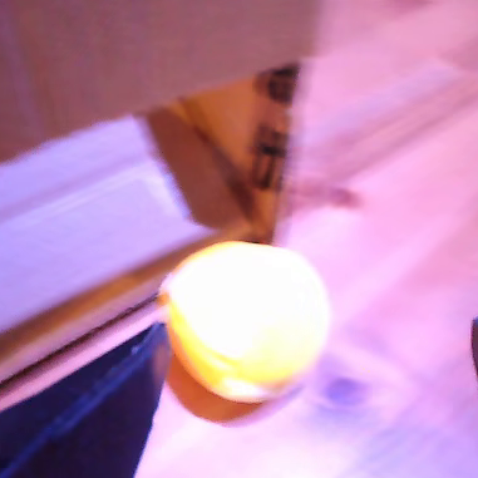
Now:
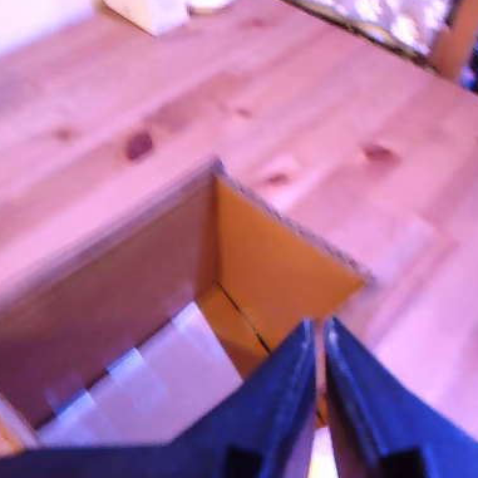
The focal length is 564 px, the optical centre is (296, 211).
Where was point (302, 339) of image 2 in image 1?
on the gripper
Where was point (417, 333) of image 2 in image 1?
[416, 170]
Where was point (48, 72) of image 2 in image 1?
out of view
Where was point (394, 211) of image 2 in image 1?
[411, 48]
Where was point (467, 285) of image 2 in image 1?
out of view
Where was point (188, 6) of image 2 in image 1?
out of view
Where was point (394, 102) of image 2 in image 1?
out of view
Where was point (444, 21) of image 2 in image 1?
out of view
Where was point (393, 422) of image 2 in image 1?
on the gripper
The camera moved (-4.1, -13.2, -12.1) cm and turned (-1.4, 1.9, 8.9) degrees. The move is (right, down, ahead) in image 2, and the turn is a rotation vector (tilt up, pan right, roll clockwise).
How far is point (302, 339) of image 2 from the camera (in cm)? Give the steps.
Same point in image 1: it moves with the camera, so can't triangulate
Estimated depth ≈ 11.6 cm
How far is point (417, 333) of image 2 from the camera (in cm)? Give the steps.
Same point in image 1: (416, 170)
Lens distortion: small
With the camera's turn undone = (416, 170) rotated by (1.4, -1.9, -8.9) degrees = (388, 140)
Parallax in y = 140 − 333 = -193 px
Pixels from centre = 140 − 211 = -71 px
Depth = (focal length × move down − pixels from centre × move ahead) / parallax = (564 × (-13.2) − (-71) × (-12.1)) / (-193) = (-7444.8 − 859.1) / (-193) = -8303.9 / (-193) = 43.0 cm
